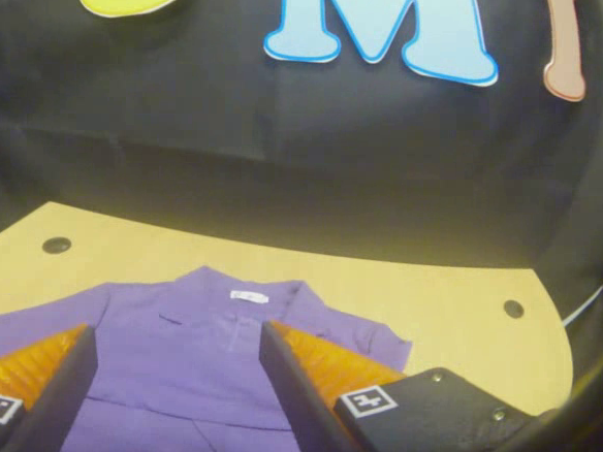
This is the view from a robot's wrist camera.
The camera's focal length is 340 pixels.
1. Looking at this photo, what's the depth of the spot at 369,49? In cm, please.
41.2 cm
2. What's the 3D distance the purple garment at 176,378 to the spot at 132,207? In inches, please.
16.4 in
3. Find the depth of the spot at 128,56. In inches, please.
17.2 in
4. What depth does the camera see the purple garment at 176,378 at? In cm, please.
29.7 cm
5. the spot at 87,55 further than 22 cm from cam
yep
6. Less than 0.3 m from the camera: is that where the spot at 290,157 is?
nope
